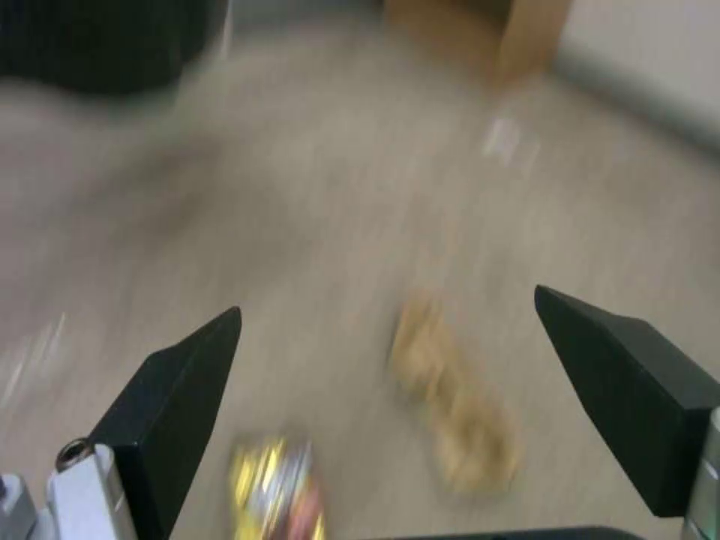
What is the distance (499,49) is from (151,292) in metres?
0.875

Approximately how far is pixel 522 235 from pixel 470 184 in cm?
10.9

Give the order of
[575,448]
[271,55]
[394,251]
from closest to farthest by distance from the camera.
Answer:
[575,448] → [394,251] → [271,55]

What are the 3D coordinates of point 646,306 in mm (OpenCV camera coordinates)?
(412, 44, 524)

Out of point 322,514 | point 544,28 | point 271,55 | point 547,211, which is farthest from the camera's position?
point 544,28

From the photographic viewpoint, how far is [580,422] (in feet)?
1.332

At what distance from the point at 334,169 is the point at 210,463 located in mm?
382

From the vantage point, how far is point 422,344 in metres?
0.413

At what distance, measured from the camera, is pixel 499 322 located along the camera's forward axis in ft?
1.547

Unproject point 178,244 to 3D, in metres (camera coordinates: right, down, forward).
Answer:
(-0.231, -0.020, 0.471)

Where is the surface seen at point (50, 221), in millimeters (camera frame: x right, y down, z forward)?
(-392, -42, 464)

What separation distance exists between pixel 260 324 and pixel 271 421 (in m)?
0.092

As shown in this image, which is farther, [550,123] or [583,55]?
[583,55]

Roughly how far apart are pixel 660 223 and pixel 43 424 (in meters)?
0.892

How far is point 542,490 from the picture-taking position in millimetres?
360

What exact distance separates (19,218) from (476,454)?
0.582 meters

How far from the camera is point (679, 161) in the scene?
0.781 metres

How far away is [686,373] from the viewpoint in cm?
7.9

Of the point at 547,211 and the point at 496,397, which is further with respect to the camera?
the point at 547,211

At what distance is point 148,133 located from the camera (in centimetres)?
59.0

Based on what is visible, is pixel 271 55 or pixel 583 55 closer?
pixel 271 55

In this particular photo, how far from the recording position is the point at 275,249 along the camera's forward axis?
48.9cm

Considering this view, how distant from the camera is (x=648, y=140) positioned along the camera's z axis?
815mm
